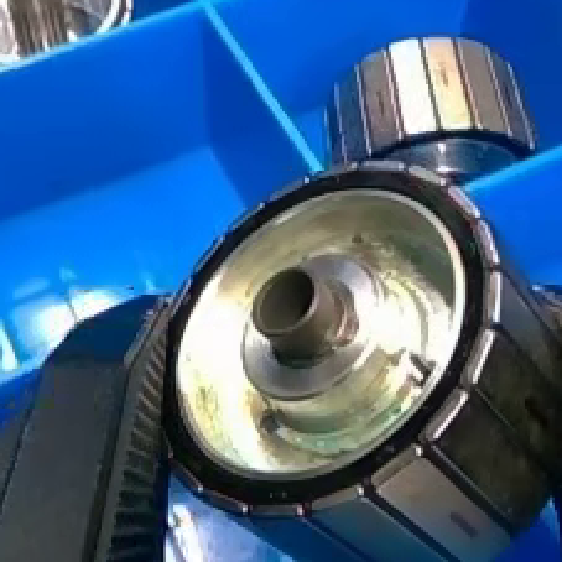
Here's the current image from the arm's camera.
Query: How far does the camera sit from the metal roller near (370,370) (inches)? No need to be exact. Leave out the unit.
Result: 3
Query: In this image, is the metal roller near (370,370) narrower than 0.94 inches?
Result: nope
